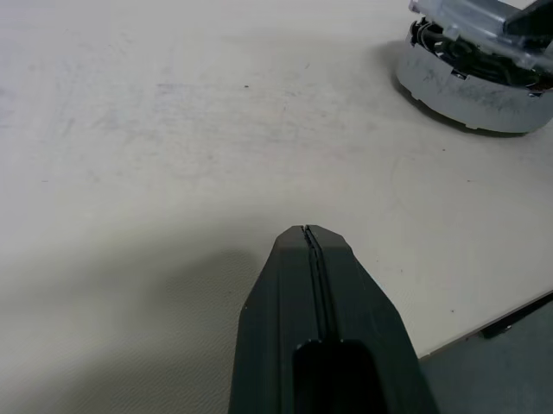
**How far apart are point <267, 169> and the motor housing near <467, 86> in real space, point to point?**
12.0 cm.

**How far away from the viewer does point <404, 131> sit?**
18.1 cm.

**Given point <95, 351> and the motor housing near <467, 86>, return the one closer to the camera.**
Point <95, 351>.

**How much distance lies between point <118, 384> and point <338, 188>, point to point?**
10.2 cm.

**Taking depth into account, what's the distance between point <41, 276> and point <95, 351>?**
3.1 cm.

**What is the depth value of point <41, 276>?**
10.1 cm.

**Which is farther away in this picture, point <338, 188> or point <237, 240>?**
Point <338, 188>.

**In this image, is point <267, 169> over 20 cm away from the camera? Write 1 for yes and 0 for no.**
0

